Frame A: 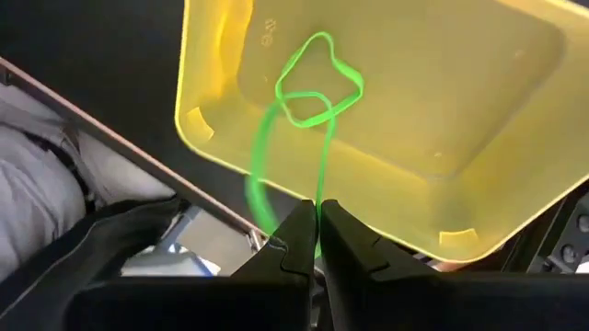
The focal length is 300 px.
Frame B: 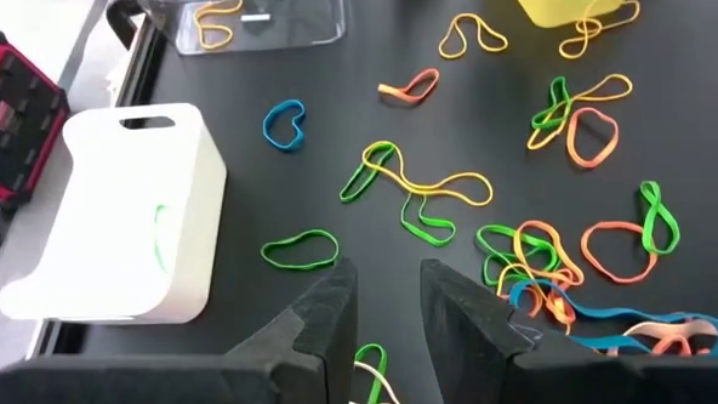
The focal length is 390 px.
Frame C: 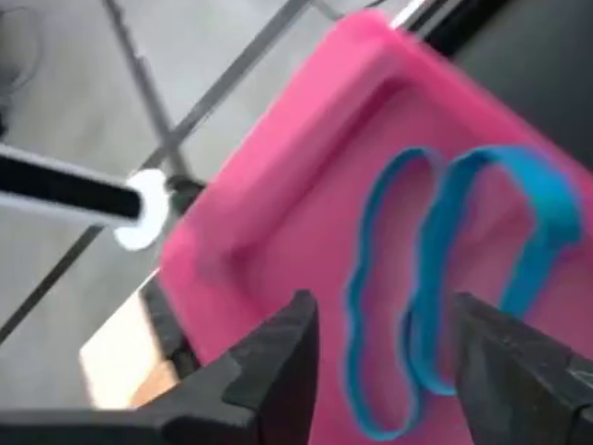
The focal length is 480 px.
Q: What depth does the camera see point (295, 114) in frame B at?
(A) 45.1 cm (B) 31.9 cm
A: (A) 45.1 cm
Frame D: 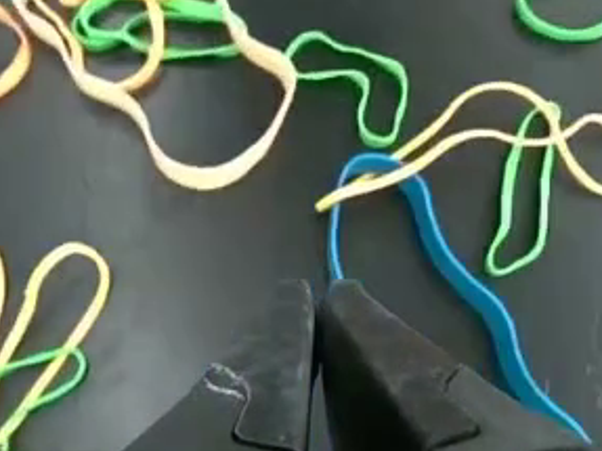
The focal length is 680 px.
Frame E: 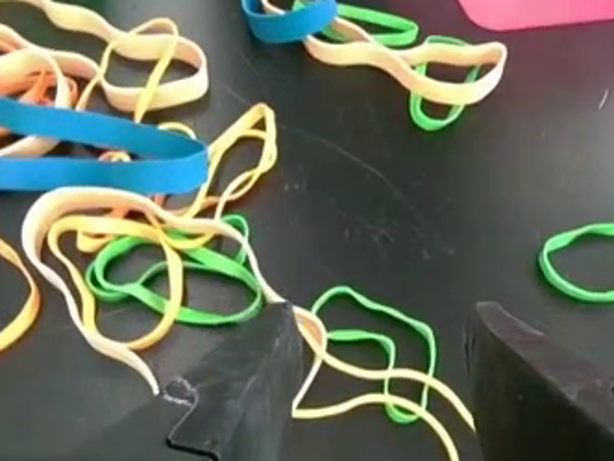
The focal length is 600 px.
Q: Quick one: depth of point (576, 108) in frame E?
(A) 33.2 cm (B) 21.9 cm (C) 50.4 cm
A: (A) 33.2 cm
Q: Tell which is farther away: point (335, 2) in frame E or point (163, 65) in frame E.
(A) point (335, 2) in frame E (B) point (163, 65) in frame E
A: (A) point (335, 2) in frame E
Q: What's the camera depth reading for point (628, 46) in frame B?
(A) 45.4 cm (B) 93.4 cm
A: (A) 45.4 cm
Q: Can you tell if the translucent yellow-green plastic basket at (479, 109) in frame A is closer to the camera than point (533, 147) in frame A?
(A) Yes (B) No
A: (B) No
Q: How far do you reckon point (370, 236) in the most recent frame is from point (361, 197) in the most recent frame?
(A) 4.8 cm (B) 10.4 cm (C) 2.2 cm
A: (C) 2.2 cm
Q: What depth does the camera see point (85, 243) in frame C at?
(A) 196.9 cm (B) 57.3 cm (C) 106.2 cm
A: (A) 196.9 cm
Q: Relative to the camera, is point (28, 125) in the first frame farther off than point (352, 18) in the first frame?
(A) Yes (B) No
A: (A) Yes
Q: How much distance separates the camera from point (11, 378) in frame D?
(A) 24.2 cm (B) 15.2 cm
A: (A) 24.2 cm
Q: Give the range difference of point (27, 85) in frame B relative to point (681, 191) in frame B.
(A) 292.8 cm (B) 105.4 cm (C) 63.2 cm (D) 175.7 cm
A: (B) 105.4 cm
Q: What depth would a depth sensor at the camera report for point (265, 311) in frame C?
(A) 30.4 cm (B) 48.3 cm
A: (A) 30.4 cm
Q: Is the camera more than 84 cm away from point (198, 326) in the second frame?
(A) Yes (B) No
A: (B) No
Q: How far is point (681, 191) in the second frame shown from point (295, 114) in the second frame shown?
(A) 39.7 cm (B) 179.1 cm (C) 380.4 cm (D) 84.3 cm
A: (A) 39.7 cm
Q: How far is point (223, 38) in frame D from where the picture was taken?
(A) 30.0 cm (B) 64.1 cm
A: (A) 30.0 cm
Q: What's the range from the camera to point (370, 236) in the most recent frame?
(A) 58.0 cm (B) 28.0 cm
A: (B) 28.0 cm
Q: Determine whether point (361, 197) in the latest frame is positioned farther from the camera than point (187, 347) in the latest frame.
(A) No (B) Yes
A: (B) Yes
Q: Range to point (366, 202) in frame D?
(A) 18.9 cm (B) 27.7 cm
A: (B) 27.7 cm
